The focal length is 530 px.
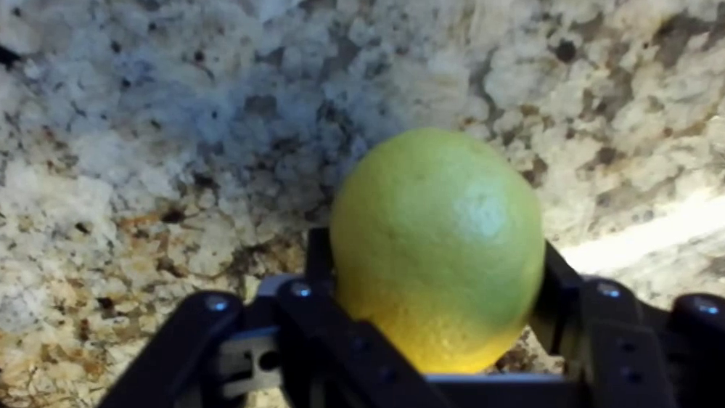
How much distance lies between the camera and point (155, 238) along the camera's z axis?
0.595ft

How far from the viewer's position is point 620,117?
0.171 metres

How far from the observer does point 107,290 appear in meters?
0.189

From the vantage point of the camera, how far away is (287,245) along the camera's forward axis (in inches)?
7.26

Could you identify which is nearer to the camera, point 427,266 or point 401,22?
point 427,266

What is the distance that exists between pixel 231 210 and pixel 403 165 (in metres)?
0.072

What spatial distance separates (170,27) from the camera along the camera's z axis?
154 mm

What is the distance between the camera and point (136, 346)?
200 mm

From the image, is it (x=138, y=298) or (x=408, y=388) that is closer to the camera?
(x=408, y=388)

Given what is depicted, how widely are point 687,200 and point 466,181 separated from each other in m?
0.100

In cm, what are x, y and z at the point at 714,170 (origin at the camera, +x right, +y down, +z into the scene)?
(11.3, -1.1, 18.0)

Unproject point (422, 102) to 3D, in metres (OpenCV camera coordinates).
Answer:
(0.018, -0.031, 0.166)

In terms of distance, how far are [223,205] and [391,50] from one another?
0.074m

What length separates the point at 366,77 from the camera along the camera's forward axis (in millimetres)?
162

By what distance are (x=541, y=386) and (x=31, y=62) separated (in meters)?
0.163

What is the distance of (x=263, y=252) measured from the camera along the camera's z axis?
0.607 feet

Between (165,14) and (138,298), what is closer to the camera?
(165,14)

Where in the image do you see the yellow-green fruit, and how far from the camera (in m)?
(436, 243), 0.123 m
